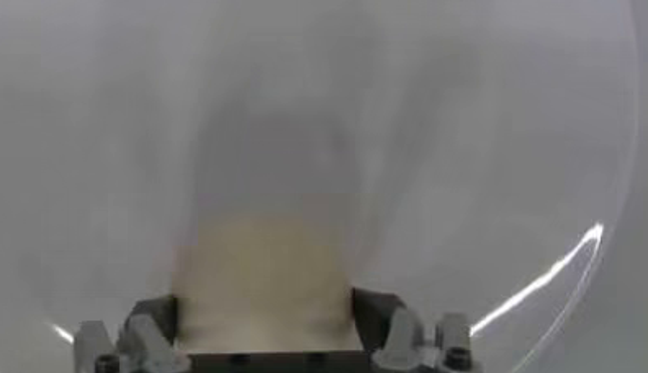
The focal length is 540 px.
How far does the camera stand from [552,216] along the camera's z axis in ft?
0.864

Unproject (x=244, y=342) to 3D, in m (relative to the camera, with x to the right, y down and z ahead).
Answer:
(-0.032, 0.062, 0.212)

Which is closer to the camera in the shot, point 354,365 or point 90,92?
point 354,365

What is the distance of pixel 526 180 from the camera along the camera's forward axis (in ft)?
0.862

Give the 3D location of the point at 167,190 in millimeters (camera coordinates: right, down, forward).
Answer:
(-70, 2, 235)

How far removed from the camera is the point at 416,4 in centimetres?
25.4

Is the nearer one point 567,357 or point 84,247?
point 84,247

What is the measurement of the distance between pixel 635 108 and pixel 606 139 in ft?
0.059

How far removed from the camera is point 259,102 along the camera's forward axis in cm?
24.3

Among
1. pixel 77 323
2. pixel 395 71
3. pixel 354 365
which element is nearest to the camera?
pixel 354 365

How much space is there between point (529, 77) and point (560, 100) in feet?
0.057

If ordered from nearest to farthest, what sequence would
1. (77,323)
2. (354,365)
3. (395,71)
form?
(354,365) < (77,323) < (395,71)

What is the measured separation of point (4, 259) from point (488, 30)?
0.785 feet

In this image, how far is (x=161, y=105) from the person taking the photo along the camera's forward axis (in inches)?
9.20

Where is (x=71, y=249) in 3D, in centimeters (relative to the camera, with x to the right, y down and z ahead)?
(-11.1, 2.8, 22.5)

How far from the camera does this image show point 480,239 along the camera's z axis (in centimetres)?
26.1

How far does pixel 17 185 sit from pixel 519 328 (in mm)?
235

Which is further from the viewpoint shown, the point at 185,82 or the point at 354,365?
the point at 185,82

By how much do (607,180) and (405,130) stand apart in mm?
95

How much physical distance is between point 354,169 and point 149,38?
109mm

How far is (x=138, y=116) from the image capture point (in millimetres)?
232

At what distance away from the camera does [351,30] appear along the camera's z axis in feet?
0.820

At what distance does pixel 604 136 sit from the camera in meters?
0.261
